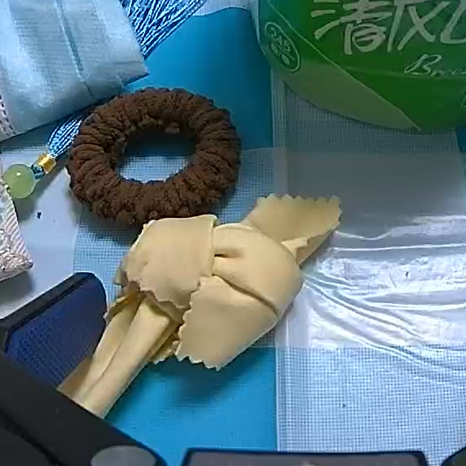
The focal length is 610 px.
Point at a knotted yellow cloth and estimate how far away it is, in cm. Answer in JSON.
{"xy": [205, 287], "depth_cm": 12.7}
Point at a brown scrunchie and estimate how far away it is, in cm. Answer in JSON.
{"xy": [205, 179], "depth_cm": 15.4}
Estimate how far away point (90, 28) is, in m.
0.167
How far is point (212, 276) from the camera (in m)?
0.128
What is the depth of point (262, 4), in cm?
16.9
